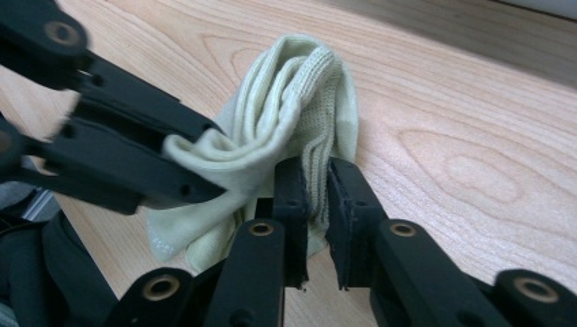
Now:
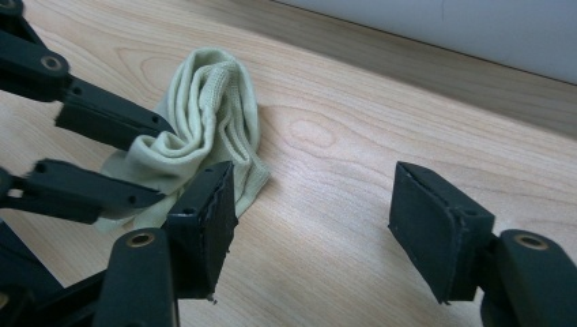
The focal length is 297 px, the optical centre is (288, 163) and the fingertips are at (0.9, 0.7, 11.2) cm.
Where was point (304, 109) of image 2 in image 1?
[465, 140]
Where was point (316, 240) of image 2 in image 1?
out of view
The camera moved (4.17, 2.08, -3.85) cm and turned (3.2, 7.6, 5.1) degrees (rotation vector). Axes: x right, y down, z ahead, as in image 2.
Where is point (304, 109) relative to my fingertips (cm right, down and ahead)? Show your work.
In image 1: (465, 140)
Lens distortion: small
Corrected for the turn = (465, 140) rotated by (-3.2, -7.6, -5.1) degrees = (413, 145)
Shift in x = 413 - 304 = 109 px
Pixels from centre = 413 - 288 = 125 px
Depth = (focal length · move right - pixels from centre · move ahead) / shift = (297 · 4.17 - 125 · (-3.85)) / 109 = (1238.49 - (-481.25)) / 109 = 1719.74 / 109 = 15.8 cm
Right of the camera = (x - centre x) · depth / focal length = (304 - 288) · 15.8 / 297 = 0.9 cm
Down from the camera = (y - centre y) · depth / focal length = (109 - 163) · 15.8 / 297 = -2.9 cm
From the fingertips = (right, down, depth) - fingertips = (0.9, -2.9, 15.8) - (0.9, 0.7, 11.2) = (0.0, -3.6, 4.6) cm
If I closed now, would that point be between the fingertips? no
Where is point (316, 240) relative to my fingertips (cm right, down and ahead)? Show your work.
In image 1: out of view, so can't triangulate
Estimated depth ≈ 12.9 cm
Right of the camera = (x - centre x) · depth / focal length = (316 - 288) · 12.9 / 297 = 1.2 cm
Down from the camera = (y - centre y) · depth / focal length = (240 - 163) · 12.9 / 297 = 3.3 cm
From the fingertips = (right, down, depth) - fingertips = (1.2, 3.3, 12.9) - (0.9, 0.7, 11.2) = (0.3, 2.6, 1.7) cm
If I closed now, would that point be between the fingertips? no
